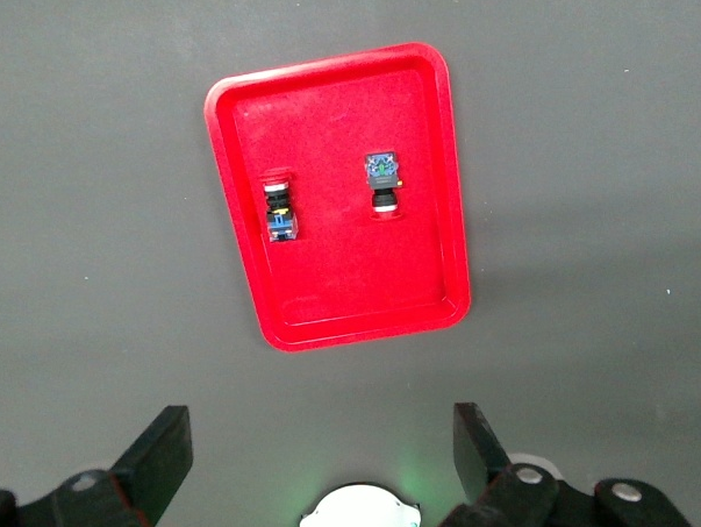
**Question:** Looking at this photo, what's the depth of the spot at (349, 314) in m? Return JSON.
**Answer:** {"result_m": 0.59}

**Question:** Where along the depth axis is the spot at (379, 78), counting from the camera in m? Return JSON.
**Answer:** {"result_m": 0.50}

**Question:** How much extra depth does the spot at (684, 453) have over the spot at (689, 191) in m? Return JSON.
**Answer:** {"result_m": 0.13}

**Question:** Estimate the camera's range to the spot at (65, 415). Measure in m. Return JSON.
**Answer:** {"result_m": 0.64}

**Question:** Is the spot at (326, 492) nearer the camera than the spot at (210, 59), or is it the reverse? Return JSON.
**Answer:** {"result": "spot at (210, 59)"}

